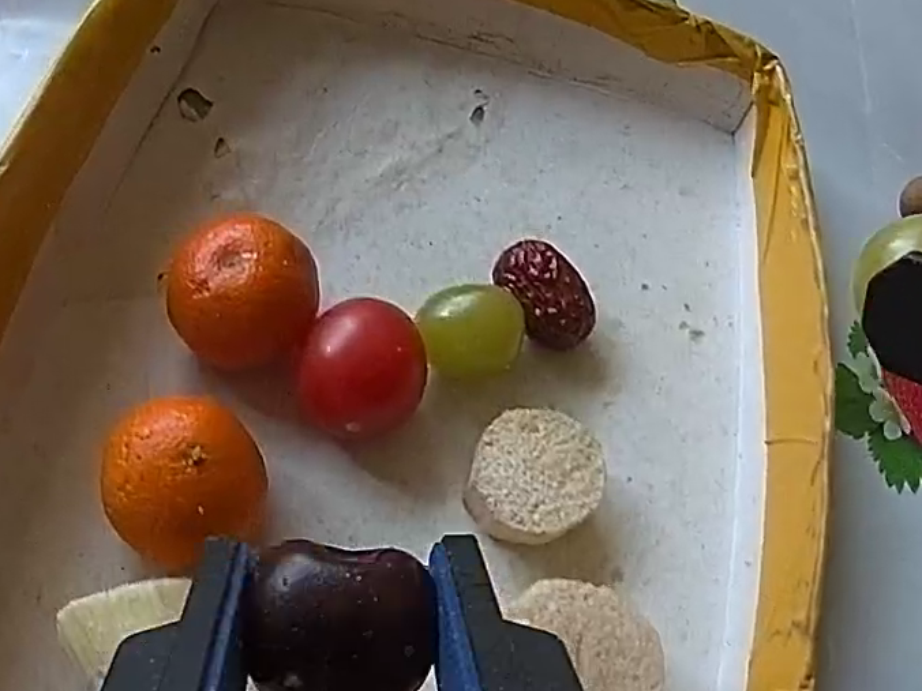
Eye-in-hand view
If the picture were rotated 90 degrees clockwise, would the brown round fruit at <533, 273> appear above or below the red tomato at <360, 371>?
(1) above
(2) below
2

Someone faces the lens and wants the brown round fruit at <533, 273>. Starting from the red tomato at <360, 371>, which way should they reach, their left or right?
(1) right
(2) left
2

